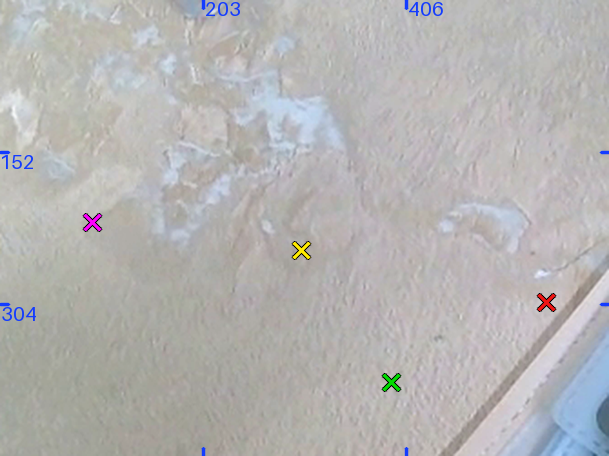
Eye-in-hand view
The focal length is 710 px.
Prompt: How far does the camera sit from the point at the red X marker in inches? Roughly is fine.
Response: 5

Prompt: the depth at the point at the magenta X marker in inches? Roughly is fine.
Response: 6

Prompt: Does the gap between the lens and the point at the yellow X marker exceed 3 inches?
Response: yes

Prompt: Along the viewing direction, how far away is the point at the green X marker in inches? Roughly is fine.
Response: 5

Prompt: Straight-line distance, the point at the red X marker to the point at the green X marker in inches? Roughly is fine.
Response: 1

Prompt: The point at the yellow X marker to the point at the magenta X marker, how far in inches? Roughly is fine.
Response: 2

